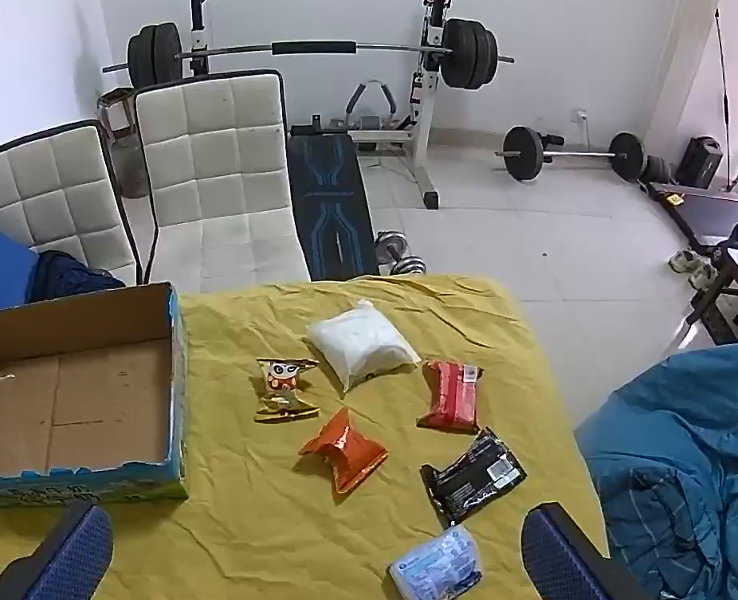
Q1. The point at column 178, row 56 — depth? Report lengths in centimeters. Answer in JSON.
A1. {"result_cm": 174.7}

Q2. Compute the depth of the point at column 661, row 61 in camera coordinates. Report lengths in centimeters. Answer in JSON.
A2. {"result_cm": 221.7}

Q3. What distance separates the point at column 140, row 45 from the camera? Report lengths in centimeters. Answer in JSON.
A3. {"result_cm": 161.2}

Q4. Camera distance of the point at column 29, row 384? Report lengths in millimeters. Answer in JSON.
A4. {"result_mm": 559}

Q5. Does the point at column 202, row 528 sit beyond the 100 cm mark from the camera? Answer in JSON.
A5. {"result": false}

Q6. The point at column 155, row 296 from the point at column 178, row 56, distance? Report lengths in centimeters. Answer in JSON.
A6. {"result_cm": 163.5}

